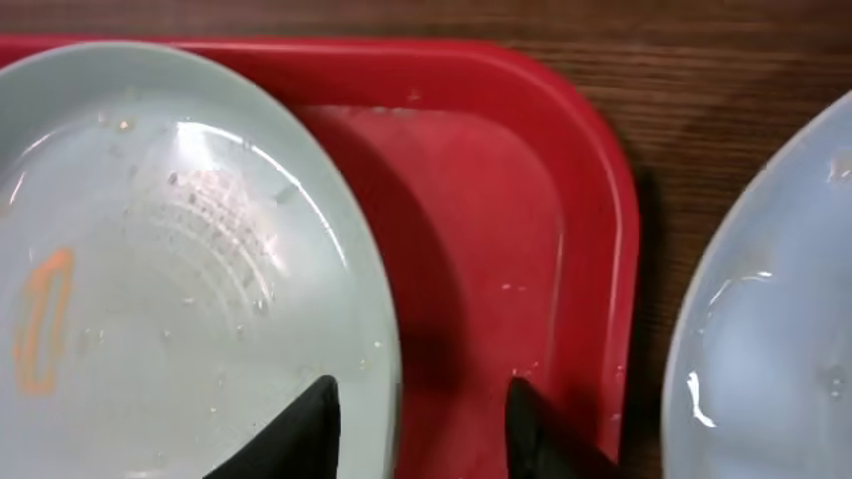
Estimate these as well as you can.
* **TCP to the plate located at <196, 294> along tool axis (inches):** 1.5
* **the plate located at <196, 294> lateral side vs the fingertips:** left
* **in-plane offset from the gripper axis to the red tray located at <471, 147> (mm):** right: 14 / up: 44
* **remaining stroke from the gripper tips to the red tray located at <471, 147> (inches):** 2.0
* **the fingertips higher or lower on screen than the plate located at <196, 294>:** lower
